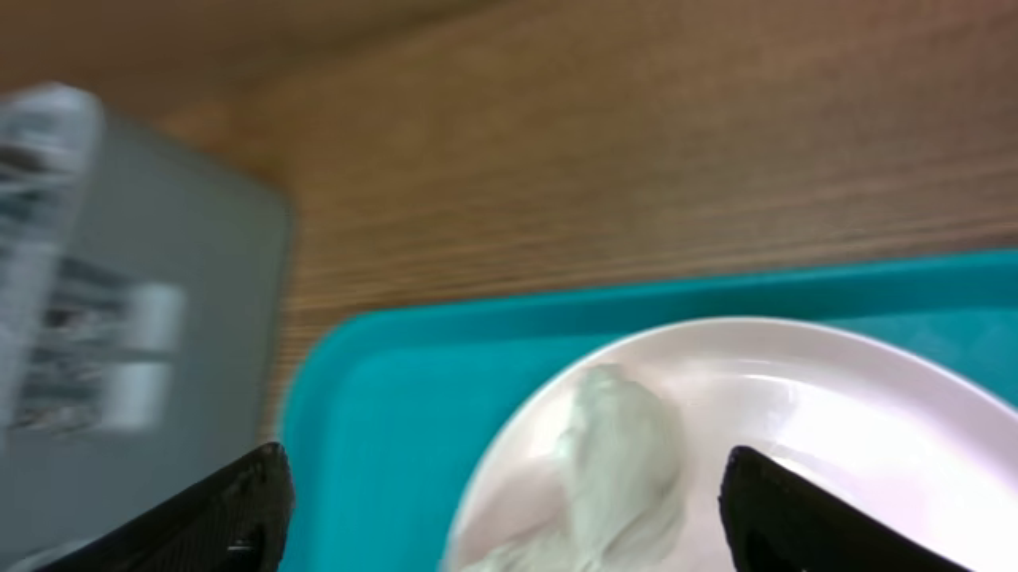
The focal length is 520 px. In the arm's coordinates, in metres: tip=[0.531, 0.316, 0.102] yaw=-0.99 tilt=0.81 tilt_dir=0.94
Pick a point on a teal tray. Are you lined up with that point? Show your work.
Teal tray: at (415, 380)
Going straight down, the gripper lands at: (594, 464)
Gap right in the picture ≈ -0.080 m
Gap up in the picture ≈ 0.033 m
Picture right, in the arm's axes = (cos(yaw), sin(yaw)) = (cos(-0.99), sin(-0.99)) = (0.549, -0.836)
Picture up, in the arm's axes = (-sin(yaw), cos(yaw)) = (0.836, 0.549)
Move = gap right * picture right + gap up * picture up = -0.080 * (0.549, -0.836) + 0.033 * (0.836, 0.549) = (-0.016, 0.085) m
New position = tip + move = (0.531, 0.316) + (-0.016, 0.085) = (0.515, 0.401) m
Distance to move = sqrt((-0.016)^2 + 0.085^2) = 0.086 m
Lined up (within 0.02 m)? 0.086 >= 0.02, so no
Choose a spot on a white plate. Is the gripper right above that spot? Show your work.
White plate: at (800, 390)
Going straight down, the gripper lands at: (594, 464)
Gap right in the picture ≈ 0.066 m
Gap up in the picture ≈ 0.022 m
Picture right, in the arm's axes = (cos(yaw), sin(yaw)) = (cos(-0.99), sin(-0.99)) = (0.549, -0.836)
Picture up, in the arm's axes = (-sin(yaw), cos(yaw)) = (0.836, 0.549)
Move = gap right * picture right + gap up * picture up = 0.066 * (0.549, -0.836) + 0.022 * (0.836, 0.549) = (0.055, -0.043) m
New position = tip + move = (0.531, 0.316) + (0.055, -0.043) = (0.586, 0.273) m
Distance to move = sqrt(0.055^2 + (-0.043)^2) = 0.070 m
Lined up (within 0.02 m)? 0.070 >= 0.02, so no
